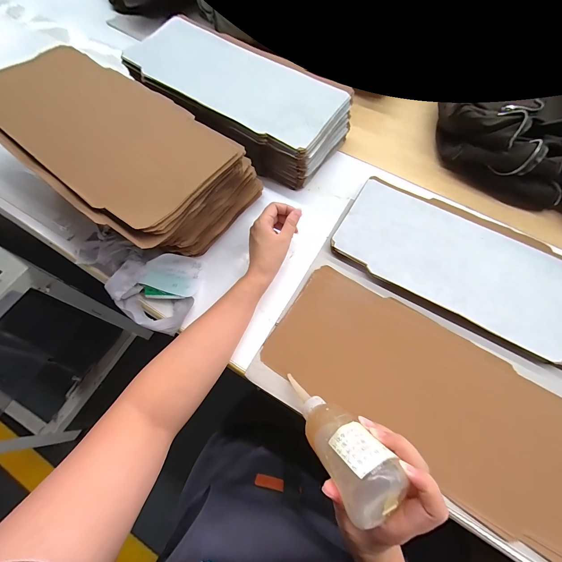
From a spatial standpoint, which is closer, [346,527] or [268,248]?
[346,527]

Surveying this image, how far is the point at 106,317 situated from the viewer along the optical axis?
82.6 centimetres

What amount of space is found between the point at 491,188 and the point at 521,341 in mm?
285

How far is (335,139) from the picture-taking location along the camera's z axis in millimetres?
515

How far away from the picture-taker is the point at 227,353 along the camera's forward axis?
0.36 metres

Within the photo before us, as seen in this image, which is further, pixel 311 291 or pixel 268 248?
pixel 311 291

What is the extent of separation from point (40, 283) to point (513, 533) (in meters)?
0.88

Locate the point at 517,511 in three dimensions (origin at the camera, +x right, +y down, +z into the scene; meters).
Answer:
(0.277, 0.270, 0.317)

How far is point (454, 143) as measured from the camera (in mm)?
513

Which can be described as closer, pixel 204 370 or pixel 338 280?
pixel 204 370

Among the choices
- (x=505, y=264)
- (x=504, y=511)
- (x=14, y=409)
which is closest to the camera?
(x=504, y=511)

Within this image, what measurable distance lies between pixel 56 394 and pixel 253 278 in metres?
0.87

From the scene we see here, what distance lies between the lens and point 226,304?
36.8 centimetres

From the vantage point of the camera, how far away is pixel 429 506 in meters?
0.22

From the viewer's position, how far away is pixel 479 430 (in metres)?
0.36

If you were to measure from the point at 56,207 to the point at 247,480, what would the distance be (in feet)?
1.79

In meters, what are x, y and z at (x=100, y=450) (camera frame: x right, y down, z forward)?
(-0.162, 0.152, 0.243)

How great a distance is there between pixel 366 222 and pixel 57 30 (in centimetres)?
98.2

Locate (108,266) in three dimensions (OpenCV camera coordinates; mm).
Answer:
(-255, -22, 400)

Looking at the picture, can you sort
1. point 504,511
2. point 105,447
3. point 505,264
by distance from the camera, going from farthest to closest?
point 505,264 > point 504,511 > point 105,447

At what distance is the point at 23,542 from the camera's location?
16.7 cm

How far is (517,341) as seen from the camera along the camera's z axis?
1.265 feet

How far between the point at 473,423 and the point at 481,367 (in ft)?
0.25
